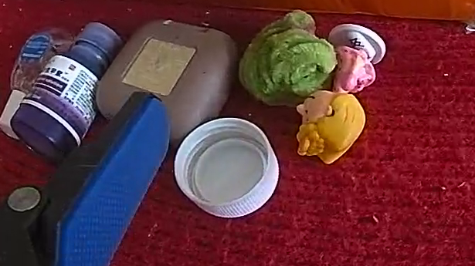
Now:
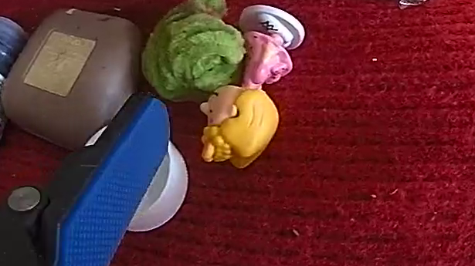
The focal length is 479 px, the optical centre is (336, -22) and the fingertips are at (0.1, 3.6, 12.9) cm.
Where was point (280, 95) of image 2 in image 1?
[364, 102]
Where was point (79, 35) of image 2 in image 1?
[178, 43]
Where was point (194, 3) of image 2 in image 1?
[289, 20]
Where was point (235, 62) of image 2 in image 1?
[328, 71]
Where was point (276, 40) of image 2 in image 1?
[363, 54]
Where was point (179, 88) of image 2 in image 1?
[276, 92]
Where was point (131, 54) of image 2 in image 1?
[229, 61]
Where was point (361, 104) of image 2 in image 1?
[433, 112]
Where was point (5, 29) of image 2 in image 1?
[100, 34]
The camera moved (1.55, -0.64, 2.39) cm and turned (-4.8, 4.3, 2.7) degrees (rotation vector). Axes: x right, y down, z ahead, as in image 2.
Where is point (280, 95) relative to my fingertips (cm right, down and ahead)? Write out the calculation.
In image 1: (364, 102)
Lens distortion: small
With the camera's turn undone = (364, 102) rotated by (4.8, -4.3, -2.7) degrees = (333, 59)
Parallax in x = 333 − 280 = 53 px
Pixels from centre = 333 − 336 = -3 px
Depth = (focal length × move right − pixels from centre × move ahead) ÷ parallax = (479 × 1.55 − (-3) × 2.39) ÷ 53 = (742.45 − (-7.17)) ÷ 53 = 749.62 ÷ 53 = 14.1 cm
Right of the camera ≈ -1.7 cm
Down from the camera ≈ 3.6 cm
From the fingertips = (right, down, depth) − fingertips = (-1.7, 3.6, 14.1) − (0.1, 3.6, 12.9) = (-1.8, 0.0, 1.2) cm
Is that point where the fingertips would close? maybe
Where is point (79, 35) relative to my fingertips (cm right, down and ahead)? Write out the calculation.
In image 1: (178, 43)
Lens distortion: too large to triangulate
Depth ≈ 14.7 cm
Right of the camera ≈ -8.9 cm
Down from the camera ≈ 2.0 cm
From the fingertips = (right, down, depth) − fingertips = (-8.9, 2.0, 14.7) − (0.1, 3.6, 12.9) = (-9.0, -1.6, 1.8) cm
Is that point where the fingertips would close? no
